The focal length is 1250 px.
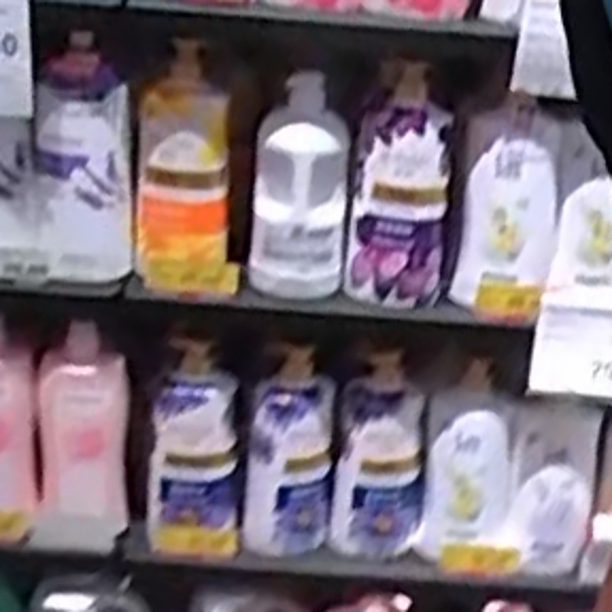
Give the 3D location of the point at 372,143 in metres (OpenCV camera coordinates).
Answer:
(0.068, -0.166, 1.267)

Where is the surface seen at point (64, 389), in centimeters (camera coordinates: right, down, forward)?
(-26.9, 9.4, 140.2)

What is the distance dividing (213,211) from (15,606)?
23.16 inches

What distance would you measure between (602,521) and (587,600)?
126 mm

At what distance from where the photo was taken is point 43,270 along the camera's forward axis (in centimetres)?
133.0

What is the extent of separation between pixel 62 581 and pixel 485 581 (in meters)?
0.50

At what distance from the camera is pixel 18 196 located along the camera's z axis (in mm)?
1306

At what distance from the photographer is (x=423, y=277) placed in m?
1.31

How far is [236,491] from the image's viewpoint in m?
1.47

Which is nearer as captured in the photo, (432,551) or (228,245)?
(228,245)

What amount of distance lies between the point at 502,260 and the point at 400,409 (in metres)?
0.21

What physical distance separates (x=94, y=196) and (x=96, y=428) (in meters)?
0.28

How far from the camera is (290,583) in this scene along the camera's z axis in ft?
5.18

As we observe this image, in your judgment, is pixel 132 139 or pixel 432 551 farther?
pixel 432 551

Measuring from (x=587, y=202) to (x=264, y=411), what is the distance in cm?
42.4

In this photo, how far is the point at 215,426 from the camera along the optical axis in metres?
1.43

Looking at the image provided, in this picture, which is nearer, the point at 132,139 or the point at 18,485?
the point at 132,139

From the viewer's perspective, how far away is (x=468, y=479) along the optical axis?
4.693 feet

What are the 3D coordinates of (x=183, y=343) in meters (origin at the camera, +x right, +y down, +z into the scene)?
(-0.135, 0.041, 1.385)

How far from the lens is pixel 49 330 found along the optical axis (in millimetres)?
1408

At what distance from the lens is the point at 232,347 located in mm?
1509
